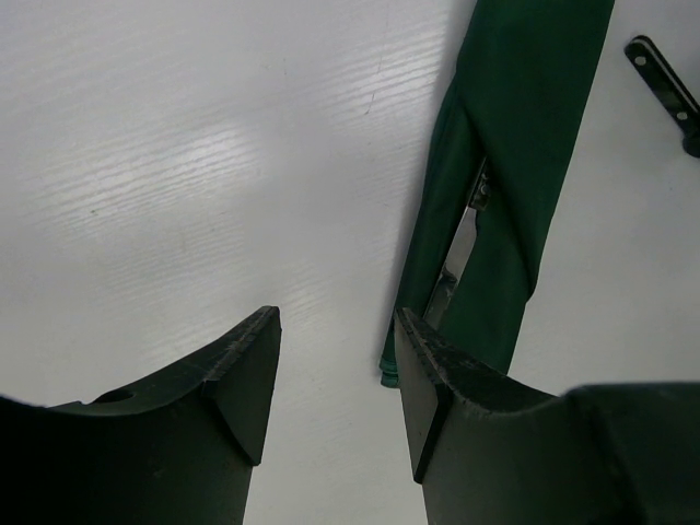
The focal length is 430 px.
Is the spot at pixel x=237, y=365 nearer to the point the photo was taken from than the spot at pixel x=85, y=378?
yes
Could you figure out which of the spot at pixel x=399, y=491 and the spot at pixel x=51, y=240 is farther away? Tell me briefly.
The spot at pixel x=399, y=491 lies farther out.
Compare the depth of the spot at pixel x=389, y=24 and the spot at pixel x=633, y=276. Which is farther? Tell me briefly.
The spot at pixel x=633, y=276 lies farther out.
